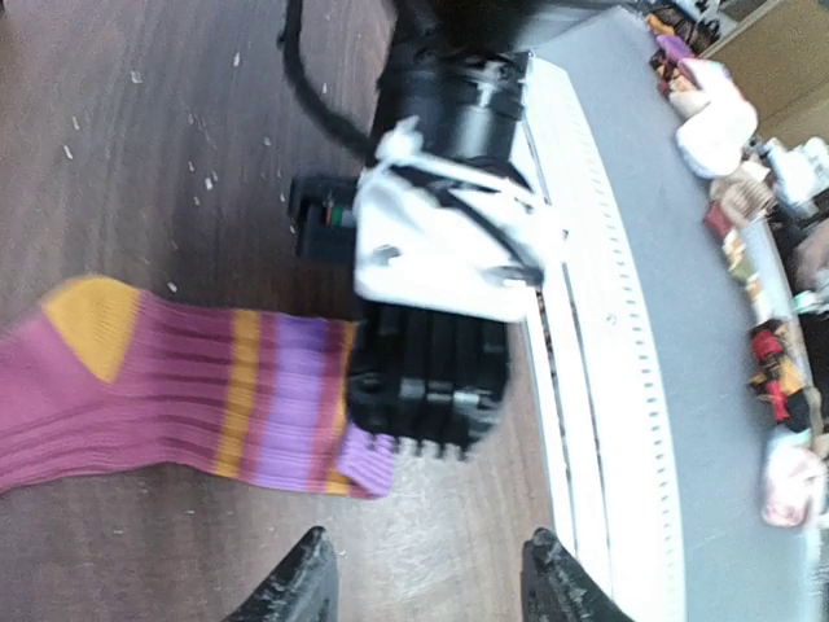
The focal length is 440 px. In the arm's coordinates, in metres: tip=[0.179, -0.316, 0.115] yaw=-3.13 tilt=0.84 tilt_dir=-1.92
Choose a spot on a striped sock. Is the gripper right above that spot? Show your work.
Striped sock: at (122, 379)
Spot straight below the gripper: (341, 510)
Gap right in the image ~ -0.107 m
Gap up in the image ~ 0.049 m
Image right, in the arm's axes = (cos(yaw), sin(yaw)) = (cos(-3.13), sin(-3.13)) = (-1.000, -0.012)
Image up, in the arm's axes = (-sin(yaw), cos(yaw)) = (0.012, -1.000)
Move = gap right * image right + gap up * image up = -0.107 * (-1.000, -0.012) + 0.049 * (0.012, -1.000) = (0.108, -0.048) m
New position = tip + move = (0.179, -0.316) + (0.108, -0.048) = (0.287, -0.364) m
Length of the move = sqrt(0.108**2 + (-0.048)**2) = 0.118 m
Lined up (within 0.02 m)? 0.118 >= 0.02, so no
